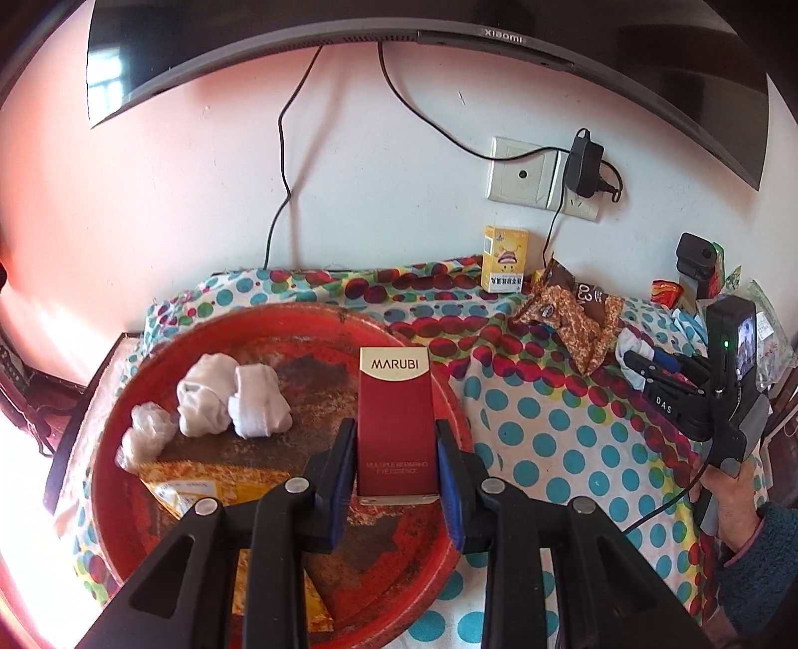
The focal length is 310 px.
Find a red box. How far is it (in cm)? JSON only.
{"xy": [397, 449], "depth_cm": 9.7}
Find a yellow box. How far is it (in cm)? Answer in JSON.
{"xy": [502, 260], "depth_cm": 35.8}
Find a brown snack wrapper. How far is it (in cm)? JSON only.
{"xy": [580, 312], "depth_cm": 28.1}
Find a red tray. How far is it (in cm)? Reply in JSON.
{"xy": [389, 568], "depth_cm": 16.6}
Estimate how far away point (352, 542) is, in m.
0.179
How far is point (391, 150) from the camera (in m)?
0.308
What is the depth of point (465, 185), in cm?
33.4
